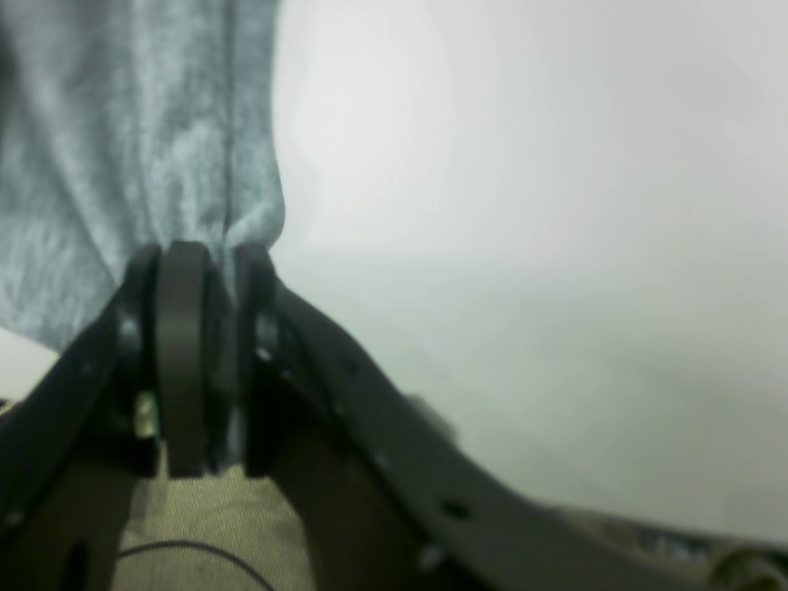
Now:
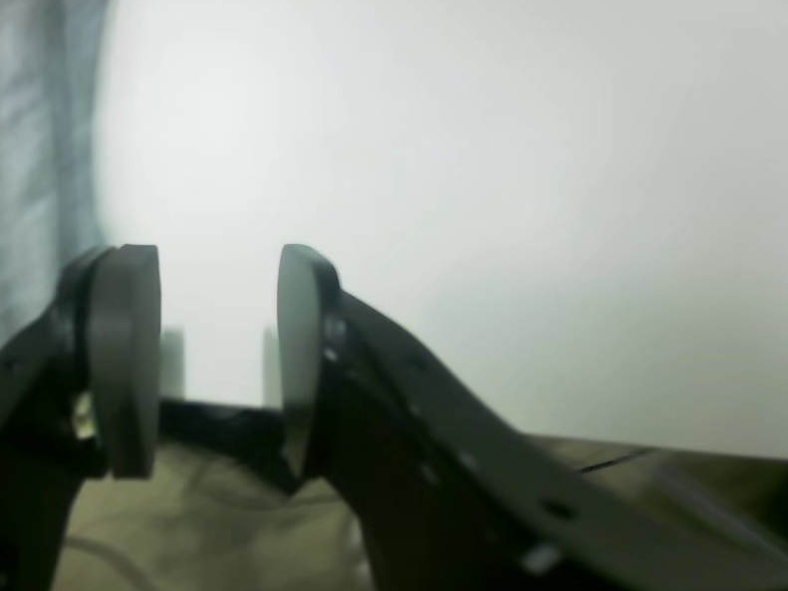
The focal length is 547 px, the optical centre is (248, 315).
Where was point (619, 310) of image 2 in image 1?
out of view
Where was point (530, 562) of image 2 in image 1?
on the gripper
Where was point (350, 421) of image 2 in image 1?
on the gripper
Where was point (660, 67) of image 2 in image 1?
out of view
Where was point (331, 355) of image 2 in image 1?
on the gripper
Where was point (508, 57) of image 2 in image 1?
out of view
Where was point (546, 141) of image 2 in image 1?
out of view
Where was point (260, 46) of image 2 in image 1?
out of view
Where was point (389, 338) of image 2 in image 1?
on the gripper
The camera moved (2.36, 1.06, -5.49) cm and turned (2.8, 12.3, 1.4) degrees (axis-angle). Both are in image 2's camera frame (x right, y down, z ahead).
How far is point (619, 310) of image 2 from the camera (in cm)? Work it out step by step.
Same point in image 1: out of view, so can't triangulate
Estimated depth ≈ 18.6 cm
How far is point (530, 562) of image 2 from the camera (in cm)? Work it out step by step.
Same point in image 1: it moves with the camera, so can't triangulate
Estimated depth ≈ 4.9 cm
